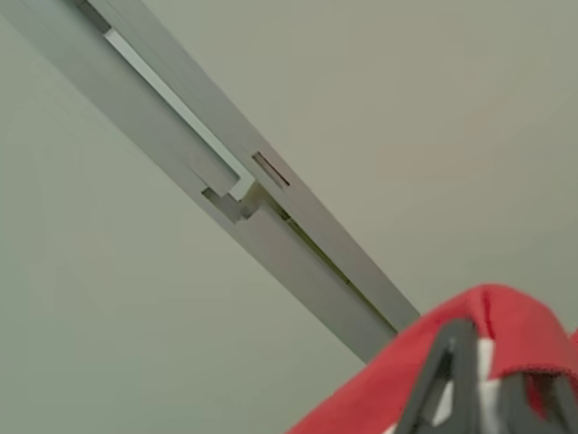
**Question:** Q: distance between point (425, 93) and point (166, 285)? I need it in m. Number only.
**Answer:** 0.280

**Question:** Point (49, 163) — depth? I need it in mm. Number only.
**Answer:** 595

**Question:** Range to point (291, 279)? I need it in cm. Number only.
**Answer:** 60.4

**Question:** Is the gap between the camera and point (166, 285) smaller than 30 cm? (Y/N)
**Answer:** N

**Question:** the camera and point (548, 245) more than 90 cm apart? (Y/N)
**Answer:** N

